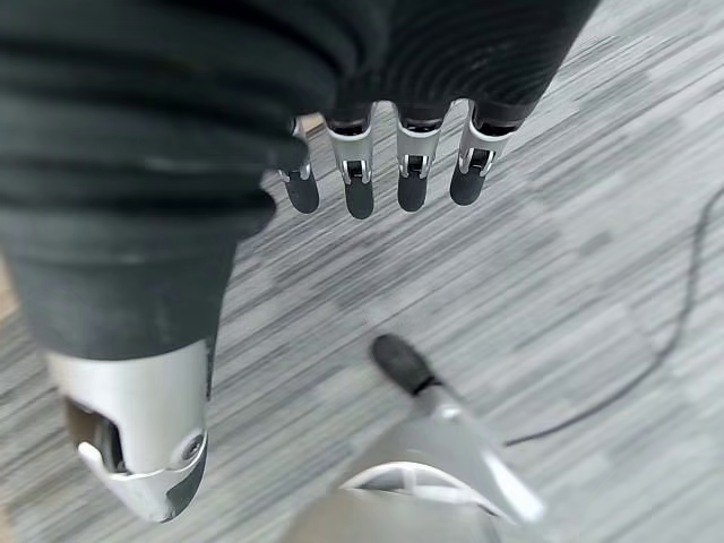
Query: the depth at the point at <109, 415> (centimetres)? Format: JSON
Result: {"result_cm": 6.2}
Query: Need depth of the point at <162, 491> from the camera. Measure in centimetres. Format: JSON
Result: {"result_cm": 8.4}
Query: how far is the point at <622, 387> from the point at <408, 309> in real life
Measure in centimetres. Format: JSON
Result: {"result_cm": 36.4}
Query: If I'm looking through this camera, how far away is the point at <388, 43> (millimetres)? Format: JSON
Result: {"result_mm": 66}
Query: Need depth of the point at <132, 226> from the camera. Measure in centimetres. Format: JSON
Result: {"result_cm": 4.6}
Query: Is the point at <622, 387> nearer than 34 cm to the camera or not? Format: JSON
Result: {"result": false}
